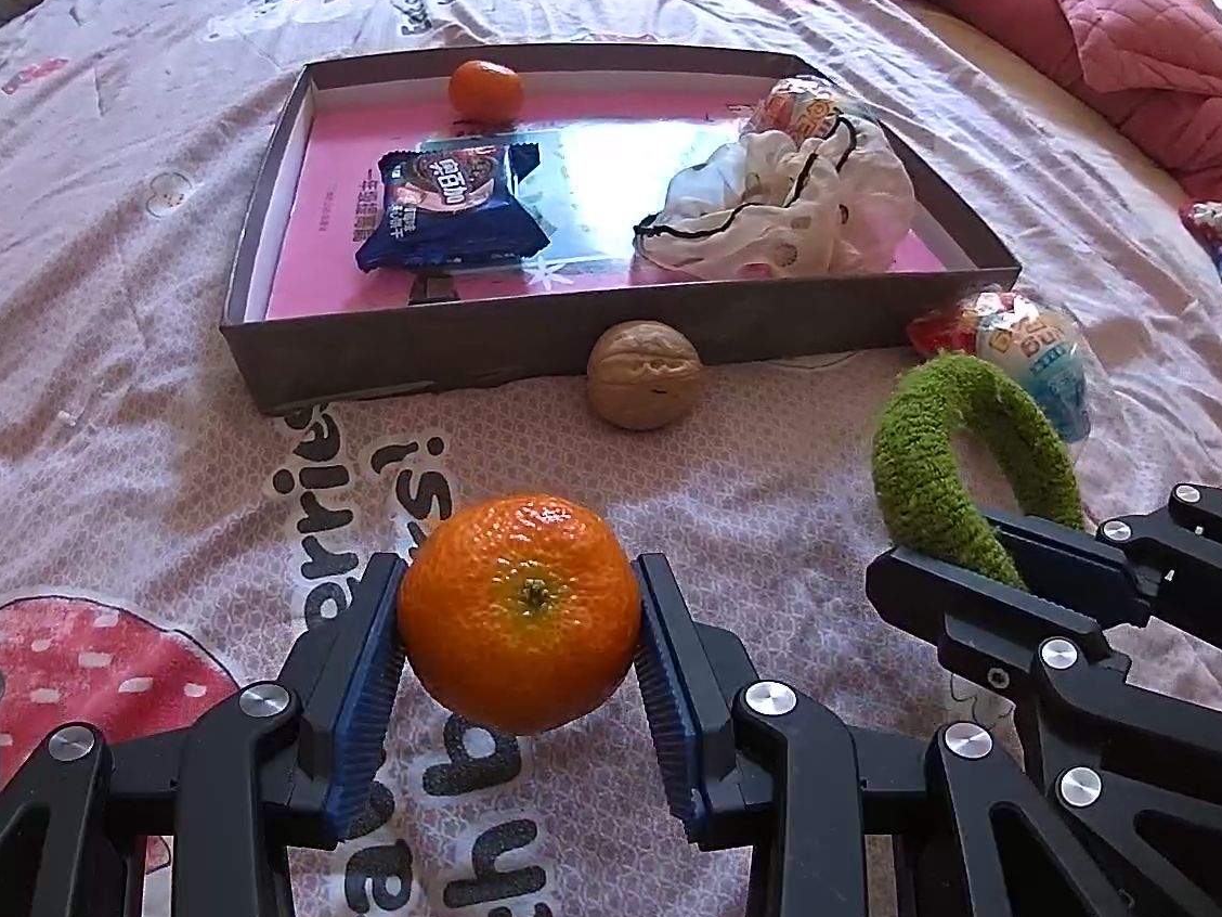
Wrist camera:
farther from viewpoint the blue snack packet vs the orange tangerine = blue snack packet
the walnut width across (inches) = 1.4
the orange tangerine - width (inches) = 1.5
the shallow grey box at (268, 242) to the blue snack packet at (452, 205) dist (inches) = 2.9
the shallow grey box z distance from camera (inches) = 9.4
